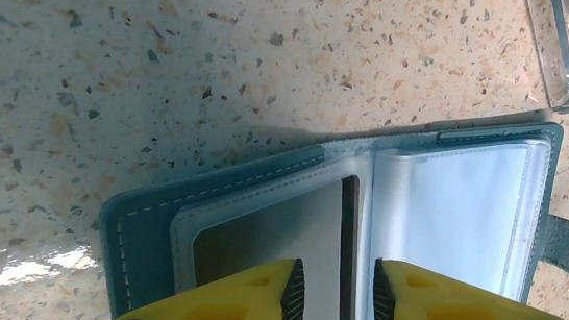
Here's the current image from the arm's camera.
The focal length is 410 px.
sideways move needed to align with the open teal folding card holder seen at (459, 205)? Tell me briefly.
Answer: Looks like 41 millimetres to the right.
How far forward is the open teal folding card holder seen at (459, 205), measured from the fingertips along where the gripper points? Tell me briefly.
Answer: Around 45 millimetres forward.
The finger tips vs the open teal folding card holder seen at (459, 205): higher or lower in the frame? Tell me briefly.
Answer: The finger tips are lower in the frame.
